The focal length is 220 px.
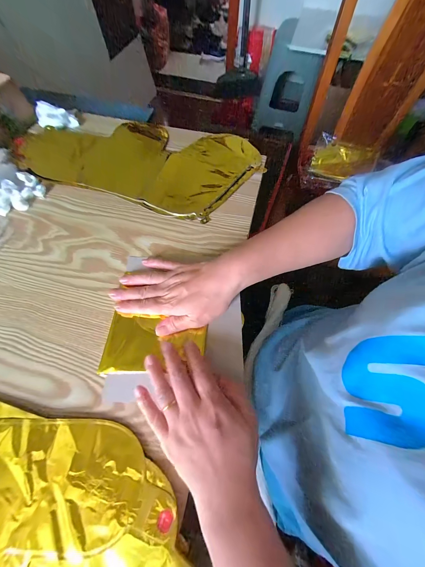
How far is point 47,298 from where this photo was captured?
12.11 inches

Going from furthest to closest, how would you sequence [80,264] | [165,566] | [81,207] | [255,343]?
[255,343] → [81,207] → [80,264] → [165,566]

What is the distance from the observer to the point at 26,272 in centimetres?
32.2

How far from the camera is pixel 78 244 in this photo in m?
0.34

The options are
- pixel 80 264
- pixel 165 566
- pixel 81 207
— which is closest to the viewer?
pixel 165 566

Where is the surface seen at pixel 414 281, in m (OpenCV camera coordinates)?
(0.197, -0.002, 0.213)

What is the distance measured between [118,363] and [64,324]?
0.312ft

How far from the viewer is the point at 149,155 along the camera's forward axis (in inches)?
16.23

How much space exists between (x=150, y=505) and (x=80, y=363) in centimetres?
16.8

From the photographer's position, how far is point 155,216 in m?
0.36

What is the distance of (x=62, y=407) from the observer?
251 millimetres

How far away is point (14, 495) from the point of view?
0.22 meters

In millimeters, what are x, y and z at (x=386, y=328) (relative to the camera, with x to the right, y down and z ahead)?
(137, 35, 172)

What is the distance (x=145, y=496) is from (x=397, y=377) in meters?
0.25

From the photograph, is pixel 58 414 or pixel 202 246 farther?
pixel 202 246

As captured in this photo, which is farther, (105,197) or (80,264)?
(105,197)

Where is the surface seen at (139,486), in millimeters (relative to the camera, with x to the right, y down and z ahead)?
(-73, 202, 217)

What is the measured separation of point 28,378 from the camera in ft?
0.87

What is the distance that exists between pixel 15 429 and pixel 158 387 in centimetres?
16.9

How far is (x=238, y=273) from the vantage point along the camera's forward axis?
0.842ft

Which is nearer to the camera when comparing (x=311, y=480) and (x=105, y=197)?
(x=311, y=480)

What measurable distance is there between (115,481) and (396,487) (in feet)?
0.78

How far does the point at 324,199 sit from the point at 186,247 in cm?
19.9
